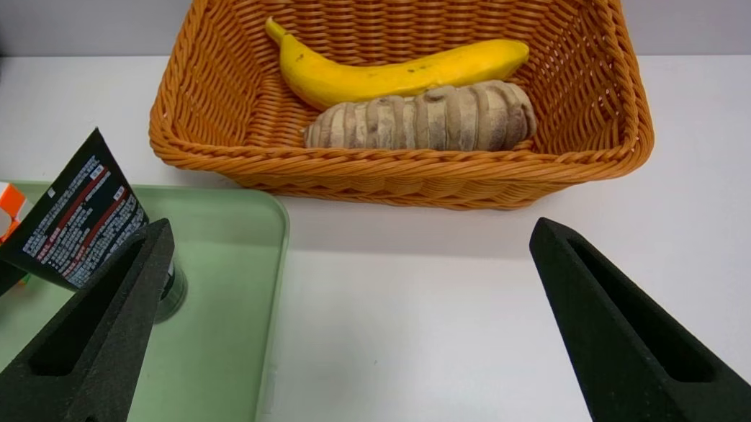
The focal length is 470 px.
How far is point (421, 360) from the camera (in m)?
0.299
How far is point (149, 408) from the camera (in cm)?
29.7
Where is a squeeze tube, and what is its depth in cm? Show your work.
Location: (80, 217)
Opposite edges: (39, 276), (123, 173)
Apparent size = √((123 - 39)² + (276 - 173)²) = 133 px
Real size ≈ 6.8 cm
Depth = focal length · real size / apparent size = 470 · 6.8 / 133 = 24.0 cm
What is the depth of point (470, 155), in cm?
25.9
